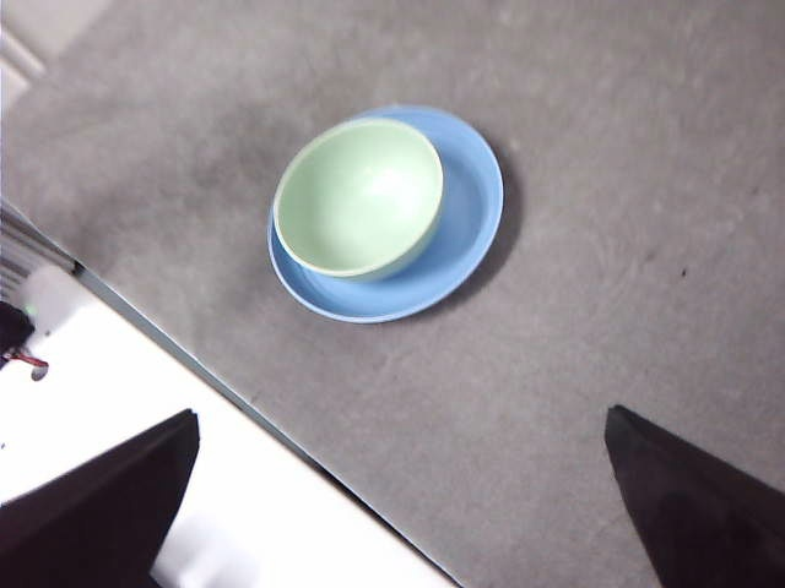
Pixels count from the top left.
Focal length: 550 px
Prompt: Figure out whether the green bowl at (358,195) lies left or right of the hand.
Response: Left.

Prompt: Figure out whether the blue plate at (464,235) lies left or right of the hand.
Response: Right.

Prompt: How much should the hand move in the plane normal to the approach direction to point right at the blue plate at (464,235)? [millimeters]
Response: 49mm right, then 45mm down.

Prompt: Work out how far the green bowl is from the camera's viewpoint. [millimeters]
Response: ~477mm.

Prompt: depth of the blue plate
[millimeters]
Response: ~439mm.

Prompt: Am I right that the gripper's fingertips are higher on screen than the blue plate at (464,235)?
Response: No.

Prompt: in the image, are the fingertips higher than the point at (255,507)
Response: Yes.

